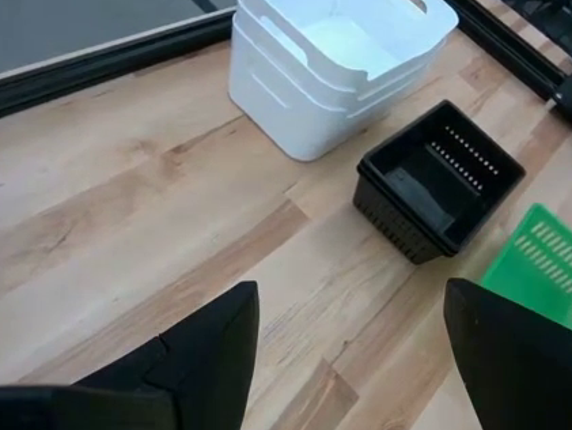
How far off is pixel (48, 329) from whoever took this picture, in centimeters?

Roughly 29.9 centimeters.

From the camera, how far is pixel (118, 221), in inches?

13.9 inches from the camera.

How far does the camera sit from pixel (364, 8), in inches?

Estimated at 20.1 inches.

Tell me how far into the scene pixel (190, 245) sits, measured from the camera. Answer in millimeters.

361 millimeters.

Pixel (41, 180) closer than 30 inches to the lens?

yep

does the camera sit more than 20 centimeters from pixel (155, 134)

yep

